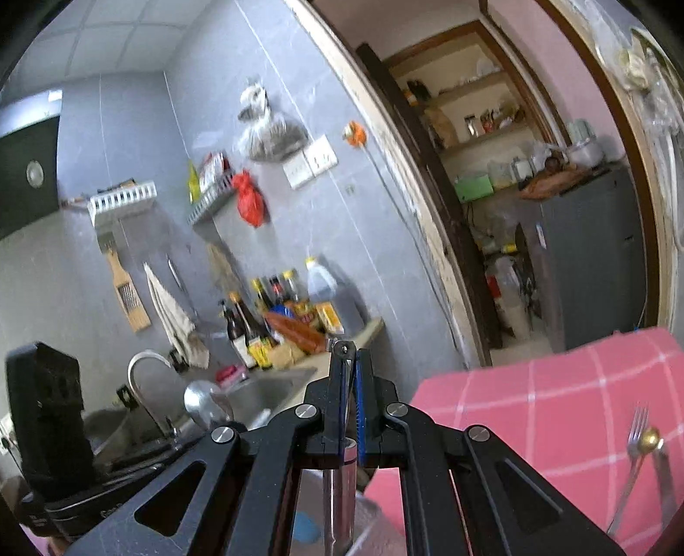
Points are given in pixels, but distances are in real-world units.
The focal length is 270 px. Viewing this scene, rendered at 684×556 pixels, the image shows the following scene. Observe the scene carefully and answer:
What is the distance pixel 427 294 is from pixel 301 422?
2.209ft

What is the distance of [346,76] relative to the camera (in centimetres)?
57.6

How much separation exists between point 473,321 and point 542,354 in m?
0.924

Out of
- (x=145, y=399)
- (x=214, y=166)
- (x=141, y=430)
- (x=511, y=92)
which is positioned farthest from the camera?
(x=511, y=92)

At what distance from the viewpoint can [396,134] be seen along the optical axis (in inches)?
24.09

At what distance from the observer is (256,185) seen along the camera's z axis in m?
0.839

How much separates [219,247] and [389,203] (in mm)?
715

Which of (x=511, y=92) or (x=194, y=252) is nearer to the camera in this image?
(x=194, y=252)

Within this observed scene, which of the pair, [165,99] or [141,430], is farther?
[165,99]

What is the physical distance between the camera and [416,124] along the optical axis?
126.6cm

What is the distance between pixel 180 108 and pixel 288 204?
32.50 inches

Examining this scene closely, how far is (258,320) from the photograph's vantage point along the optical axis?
0.820m

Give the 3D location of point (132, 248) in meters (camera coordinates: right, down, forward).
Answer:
(-0.722, -0.110, 0.710)

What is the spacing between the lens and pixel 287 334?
706 millimetres

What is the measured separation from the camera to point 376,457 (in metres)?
0.061

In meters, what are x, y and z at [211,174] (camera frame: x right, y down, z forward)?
(-0.449, -0.360, 0.798)

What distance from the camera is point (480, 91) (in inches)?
54.11

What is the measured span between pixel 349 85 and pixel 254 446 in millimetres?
771

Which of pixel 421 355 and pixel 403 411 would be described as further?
pixel 421 355

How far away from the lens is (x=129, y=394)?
55.6 centimetres

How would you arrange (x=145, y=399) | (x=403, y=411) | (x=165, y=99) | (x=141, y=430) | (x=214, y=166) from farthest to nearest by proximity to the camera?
(x=165, y=99)
(x=214, y=166)
(x=145, y=399)
(x=141, y=430)
(x=403, y=411)

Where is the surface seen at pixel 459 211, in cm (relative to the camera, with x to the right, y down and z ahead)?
(65.0, -37.3, 136.2)

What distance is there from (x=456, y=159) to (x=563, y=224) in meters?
1.167
